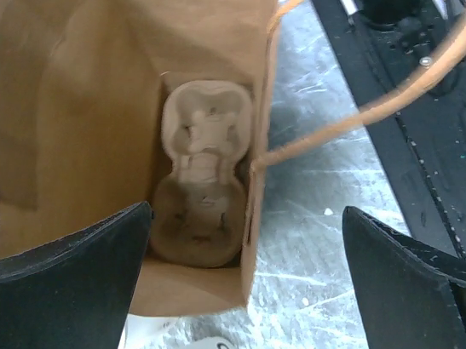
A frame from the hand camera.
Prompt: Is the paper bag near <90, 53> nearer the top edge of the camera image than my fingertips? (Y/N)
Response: Y

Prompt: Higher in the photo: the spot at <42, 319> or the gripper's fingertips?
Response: the gripper's fingertips

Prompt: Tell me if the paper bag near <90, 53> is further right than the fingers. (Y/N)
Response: N

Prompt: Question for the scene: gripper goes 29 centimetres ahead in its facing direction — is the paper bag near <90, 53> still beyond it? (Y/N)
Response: N

